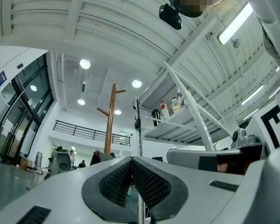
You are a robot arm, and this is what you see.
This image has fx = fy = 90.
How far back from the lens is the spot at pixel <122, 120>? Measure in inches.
260.0in
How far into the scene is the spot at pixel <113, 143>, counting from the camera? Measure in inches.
222.9in
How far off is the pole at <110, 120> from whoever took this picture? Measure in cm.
50.3cm
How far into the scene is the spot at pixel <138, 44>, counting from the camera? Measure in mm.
1388mm
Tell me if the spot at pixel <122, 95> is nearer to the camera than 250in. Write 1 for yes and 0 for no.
1
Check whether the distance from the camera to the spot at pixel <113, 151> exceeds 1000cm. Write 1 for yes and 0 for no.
0
